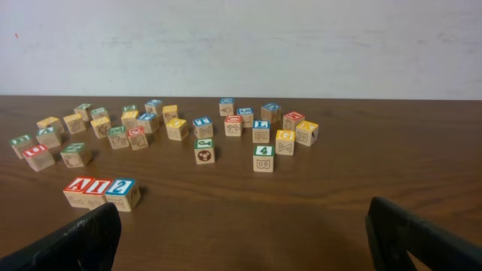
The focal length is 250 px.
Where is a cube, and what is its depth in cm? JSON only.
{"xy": [306, 128], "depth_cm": 42.0}
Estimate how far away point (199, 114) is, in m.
0.556
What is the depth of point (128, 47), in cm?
60.5
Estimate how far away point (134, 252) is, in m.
0.268
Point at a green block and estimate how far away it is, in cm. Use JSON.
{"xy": [76, 147], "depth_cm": 40.3}
